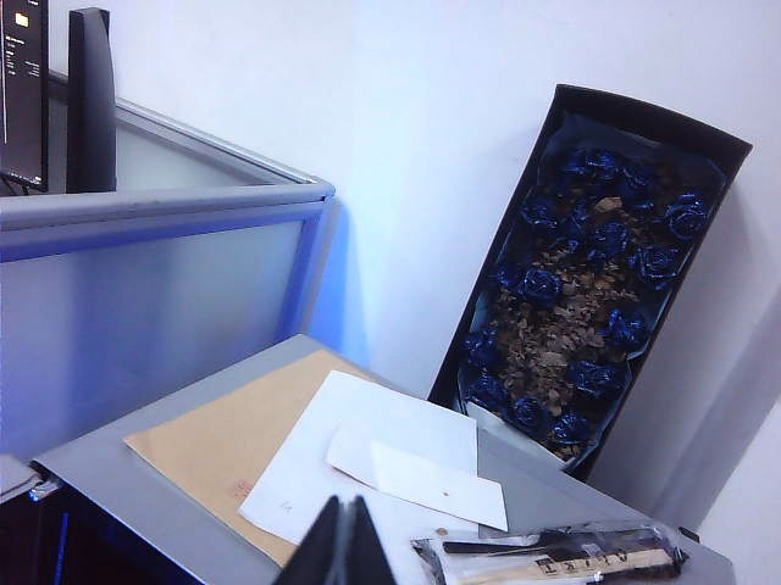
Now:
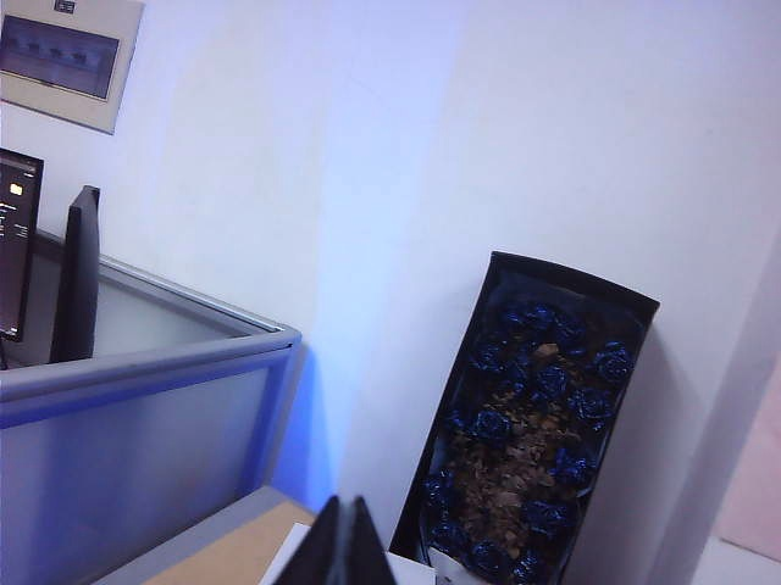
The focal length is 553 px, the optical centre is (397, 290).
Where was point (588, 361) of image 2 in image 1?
[656, 216]
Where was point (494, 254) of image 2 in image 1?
[559, 87]
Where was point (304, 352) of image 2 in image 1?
[338, 208]
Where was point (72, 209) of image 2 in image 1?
[72, 15]
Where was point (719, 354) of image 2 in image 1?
out of view
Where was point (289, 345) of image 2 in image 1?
[322, 198]
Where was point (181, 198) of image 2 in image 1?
[200, 31]
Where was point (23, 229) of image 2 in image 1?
[35, 67]
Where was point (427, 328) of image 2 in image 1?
[473, 182]
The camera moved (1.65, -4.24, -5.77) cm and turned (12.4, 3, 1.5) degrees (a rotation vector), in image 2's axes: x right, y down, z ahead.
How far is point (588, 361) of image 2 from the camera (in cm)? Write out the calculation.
Same point in image 1: (656, 216)
Lens distortion: small
Without the rotation = (656, 216) rotated by (-12.4, -3, -1.5) degrees = (619, 330)
Parallax in x = 619 - 588 = 31 px
Pixels from centre = 619 - 397 = 222 px
Depth = (focal length * move right - pixels from centre * move ahead) / parallax = (553 * 1.65 - 222 * (-5.77)) / 31 = (912.45 - (-1280.94)) / 31 = 2193.39 / 31 = 70.8 cm
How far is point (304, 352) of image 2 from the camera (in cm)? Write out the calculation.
Same point in image 1: (338, 208)
Lens distortion: small
Without the rotation = (338, 208) rotated by (-12.4, -3, -1.5) degrees = (308, 330)
Parallax in y = 330 - 352 = -22 px
Pixels from centre = 330 - 290 = 40 px
Depth = (focal length * move down - pixels from centre * move ahead) / parallax = (553 * (-4.24) - 40 * (-5.77)) / (-22) = (-2344.72 - (-230.8)) / (-22) = -2113.92 / (-22) = 96.1 cm
